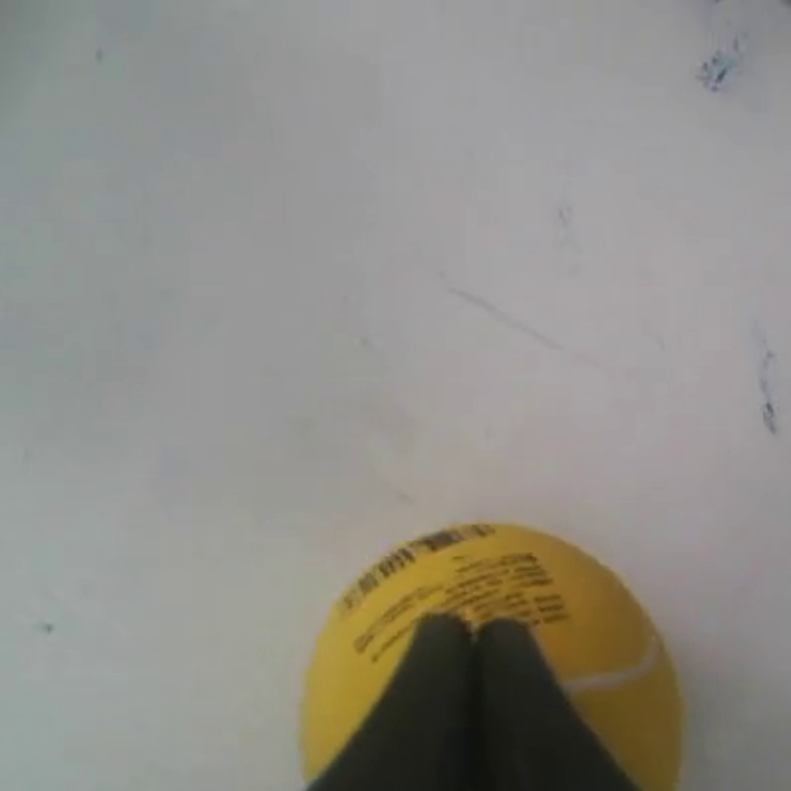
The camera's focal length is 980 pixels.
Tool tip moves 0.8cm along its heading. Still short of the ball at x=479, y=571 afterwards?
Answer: Yep.
